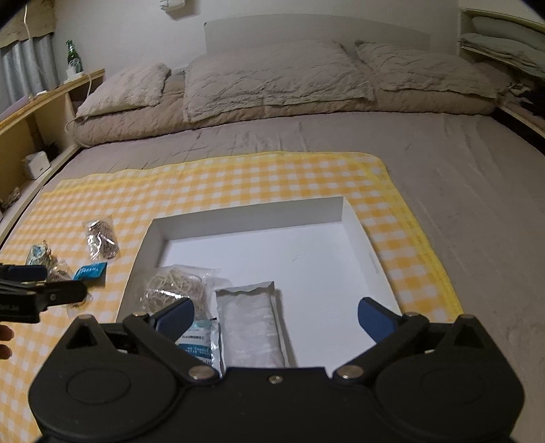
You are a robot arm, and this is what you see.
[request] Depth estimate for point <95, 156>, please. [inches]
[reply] 28.6 inches
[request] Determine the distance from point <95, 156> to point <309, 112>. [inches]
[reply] 31.6 inches
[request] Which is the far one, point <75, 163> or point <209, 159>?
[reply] point <75, 163>
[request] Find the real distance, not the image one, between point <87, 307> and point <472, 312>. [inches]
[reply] 22.8 inches
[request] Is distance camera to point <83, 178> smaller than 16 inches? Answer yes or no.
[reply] no
